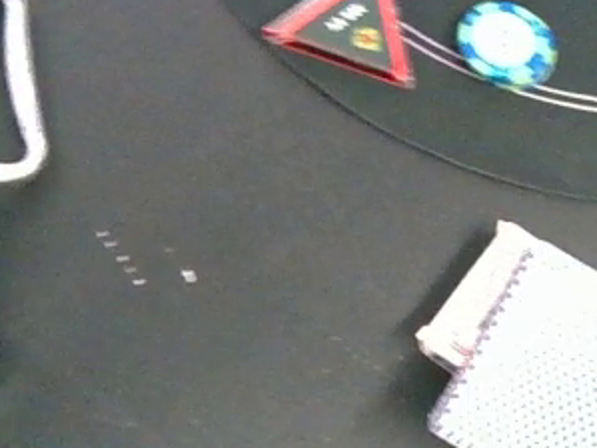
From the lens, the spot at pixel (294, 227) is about 35.0 centimetres away.
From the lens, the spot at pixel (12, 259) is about 35.3 centimetres away.
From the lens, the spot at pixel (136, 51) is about 38.4 centimetres away.
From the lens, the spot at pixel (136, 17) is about 39.0 centimetres away.
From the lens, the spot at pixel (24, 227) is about 35.8 centimetres away.
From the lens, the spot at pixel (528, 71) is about 35.7 centimetres away.
